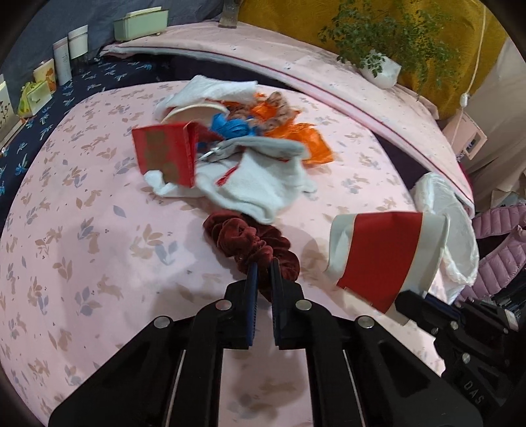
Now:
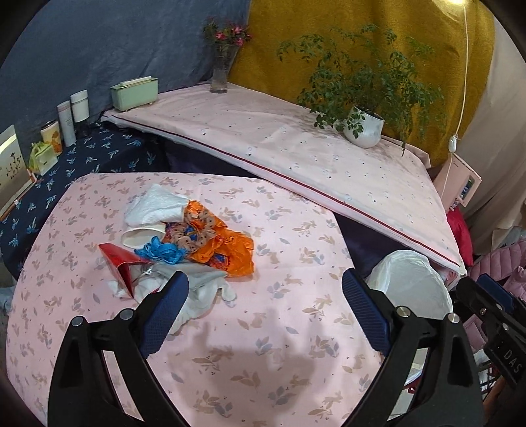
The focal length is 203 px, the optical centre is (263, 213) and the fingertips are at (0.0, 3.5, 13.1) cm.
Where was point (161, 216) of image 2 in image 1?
[230, 90]
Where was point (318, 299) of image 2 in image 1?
[385, 200]
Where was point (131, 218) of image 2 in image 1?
[179, 98]
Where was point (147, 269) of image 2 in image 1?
[212, 148]
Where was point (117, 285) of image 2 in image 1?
[161, 177]
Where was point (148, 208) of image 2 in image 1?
[207, 83]
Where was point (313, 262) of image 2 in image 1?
[371, 166]
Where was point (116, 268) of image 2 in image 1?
[175, 137]
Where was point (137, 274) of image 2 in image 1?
[197, 155]
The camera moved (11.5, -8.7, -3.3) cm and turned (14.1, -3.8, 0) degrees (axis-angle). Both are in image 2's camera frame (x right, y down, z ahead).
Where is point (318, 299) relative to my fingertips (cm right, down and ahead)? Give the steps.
Same point in image 1: (385, 200)
Lens distortion: too large to triangulate
Depth ≈ 27.8 cm
Right of the camera ≈ 8.2 cm
Down from the camera ≈ 13.0 cm
Offset = (right, down, depth) - fingertips = (8.2, 13.0, 27.8) - (0.0, 3.5, 13.1) = (8.2, 9.5, 14.7) cm
Between the fingers? no
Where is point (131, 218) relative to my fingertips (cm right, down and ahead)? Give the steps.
Same point in image 1: (179, 98)
Lens distortion: too large to triangulate
Depth ≈ 25.5 cm
Right of the camera ≈ -19.8 cm
Down from the camera ≈ 0.8 cm
Offset = (right, down, depth) - fingertips = (-19.8, 0.8, 25.5) - (0.0, 3.5, 13.1) = (-19.8, -2.7, 12.4) cm
Between the fingers? no
